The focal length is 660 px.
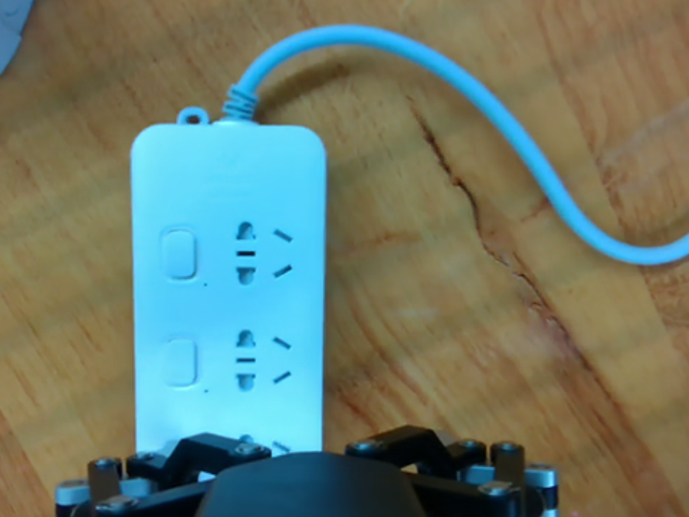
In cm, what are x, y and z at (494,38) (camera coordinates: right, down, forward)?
(6.2, -9.1, 28.2)

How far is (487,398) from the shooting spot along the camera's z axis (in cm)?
29.8

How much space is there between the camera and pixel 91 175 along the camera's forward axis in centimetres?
27.6

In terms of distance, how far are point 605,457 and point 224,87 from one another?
0.23 m

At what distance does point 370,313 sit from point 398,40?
0.11 m

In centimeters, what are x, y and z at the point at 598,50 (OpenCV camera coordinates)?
(10.6, -8.7, 28.5)

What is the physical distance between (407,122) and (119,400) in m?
0.17

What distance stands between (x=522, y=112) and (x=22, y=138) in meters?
0.21

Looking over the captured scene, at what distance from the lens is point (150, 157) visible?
247 millimetres

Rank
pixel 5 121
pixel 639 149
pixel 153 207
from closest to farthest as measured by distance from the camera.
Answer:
pixel 153 207 → pixel 5 121 → pixel 639 149

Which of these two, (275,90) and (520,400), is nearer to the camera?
(275,90)

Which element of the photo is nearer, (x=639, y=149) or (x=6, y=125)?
(x=6, y=125)

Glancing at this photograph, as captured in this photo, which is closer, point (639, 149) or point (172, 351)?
point (172, 351)

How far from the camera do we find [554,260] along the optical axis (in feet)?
0.96

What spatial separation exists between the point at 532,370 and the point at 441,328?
45mm

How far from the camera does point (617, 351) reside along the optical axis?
0.984ft

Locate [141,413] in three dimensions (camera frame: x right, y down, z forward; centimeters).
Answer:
(-8.0, 6.1, 25.8)

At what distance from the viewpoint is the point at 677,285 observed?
29.9cm

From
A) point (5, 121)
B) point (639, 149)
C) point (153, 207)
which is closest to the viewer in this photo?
point (153, 207)

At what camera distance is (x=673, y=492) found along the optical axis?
0.31 m

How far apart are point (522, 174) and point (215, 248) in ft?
0.44

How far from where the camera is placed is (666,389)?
0.30 m

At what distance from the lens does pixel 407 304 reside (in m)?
0.29
